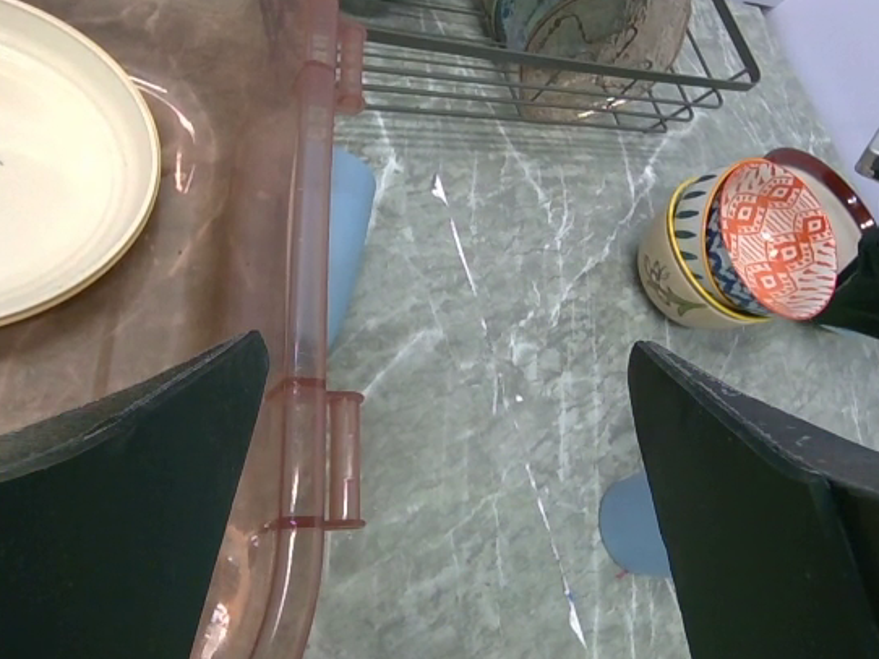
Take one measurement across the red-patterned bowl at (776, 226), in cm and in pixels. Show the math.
Physical size ≈ 11.8 cm
Edges: (749, 163), (812, 316)
Apparent size = sqrt((812 - 749)^2 + (316 - 163)^2) = 165 px
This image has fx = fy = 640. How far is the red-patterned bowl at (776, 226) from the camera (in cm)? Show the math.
Distance = focal length * physical size / apparent size = 640 * 11.8 / 165 = 45.8 cm
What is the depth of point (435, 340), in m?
0.42
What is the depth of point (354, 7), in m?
0.50
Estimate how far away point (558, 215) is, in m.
0.52
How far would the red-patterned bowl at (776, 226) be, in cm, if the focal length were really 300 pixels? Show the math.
Distance = focal length * physical size / apparent size = 300 * 11.8 / 165 = 21.5 cm
